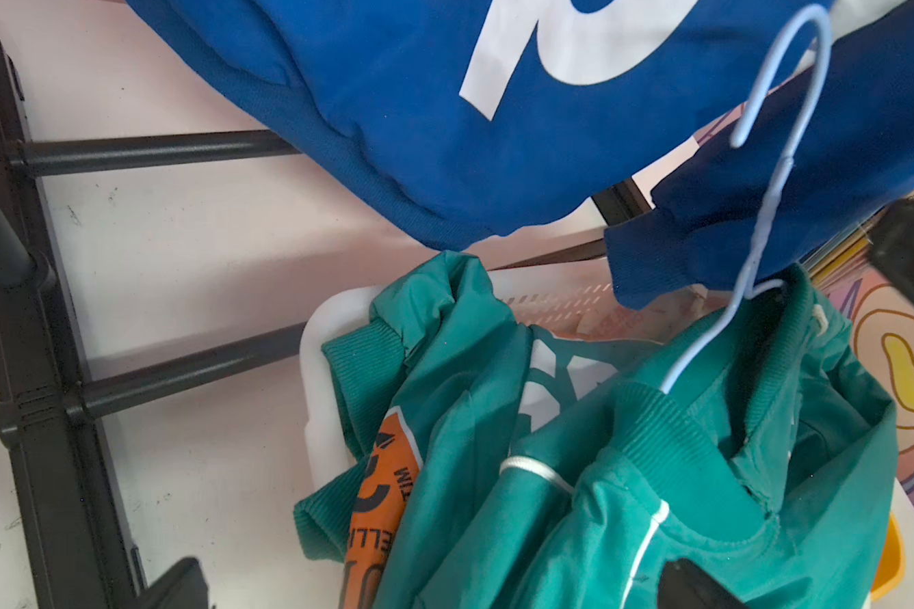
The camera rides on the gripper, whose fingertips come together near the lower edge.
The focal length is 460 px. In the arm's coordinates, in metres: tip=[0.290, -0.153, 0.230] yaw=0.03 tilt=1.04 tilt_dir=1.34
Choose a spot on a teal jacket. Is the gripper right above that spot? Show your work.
Teal jacket: at (586, 478)
Where the gripper would land: (332, 592)
Offset right in the image ≈ 0.062 m
Offset up in the image ≈ 0.028 m
Image right, in the arm's axes = (cos(yaw), sin(yaw)) = (cos(0.03), sin(0.03)) = (1.000, 0.030)
Image up, in the arm's axes = (-sin(yaw), cos(yaw)) = (-0.030, 1.000)
Move = offset right · image right + offset up · image up = 0.062 · (1.000, 0.030) + 0.028 · (-0.030, 1.000) = (0.061, 0.030) m
New position = tip + move = (0.290, -0.153) + (0.061, 0.030) = (0.351, -0.123) m
Length of the move = √(0.061² + 0.030²) = 0.068 m
Lined up (within 0.02 m)? 0.068 ≥ 0.02, so no
